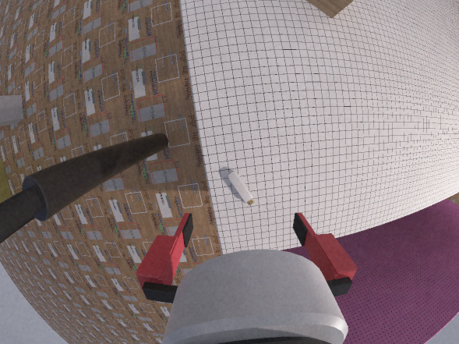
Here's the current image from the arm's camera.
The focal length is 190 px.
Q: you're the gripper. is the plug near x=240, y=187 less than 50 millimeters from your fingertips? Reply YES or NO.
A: NO
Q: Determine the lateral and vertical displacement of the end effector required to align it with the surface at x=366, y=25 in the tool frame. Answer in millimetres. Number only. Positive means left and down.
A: (-179, -243)
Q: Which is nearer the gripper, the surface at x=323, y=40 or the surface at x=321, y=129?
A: surface at x=321, y=129
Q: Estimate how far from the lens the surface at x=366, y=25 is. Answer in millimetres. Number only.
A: 160
